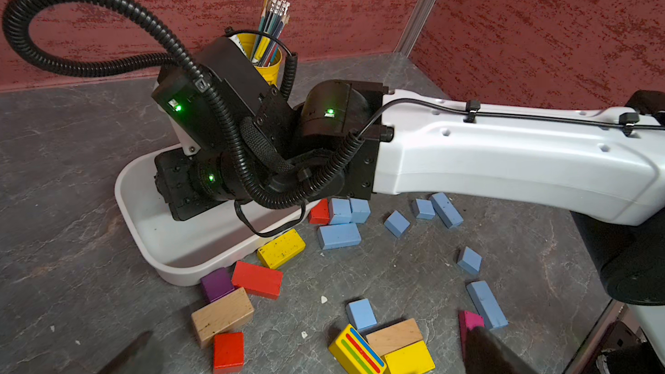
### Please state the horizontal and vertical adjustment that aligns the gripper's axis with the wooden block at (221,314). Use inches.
left: 3.9 in and down: 7.5 in

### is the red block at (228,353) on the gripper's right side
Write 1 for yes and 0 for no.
0

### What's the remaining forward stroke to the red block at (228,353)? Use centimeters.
~13.5 cm

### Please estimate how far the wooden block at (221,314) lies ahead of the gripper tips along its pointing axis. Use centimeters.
~16.5 cm

